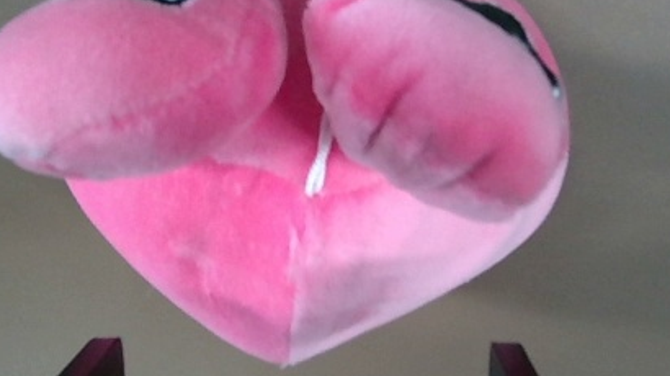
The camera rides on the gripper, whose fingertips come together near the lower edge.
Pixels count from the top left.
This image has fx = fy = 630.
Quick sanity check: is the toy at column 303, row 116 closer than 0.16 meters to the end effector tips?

Yes

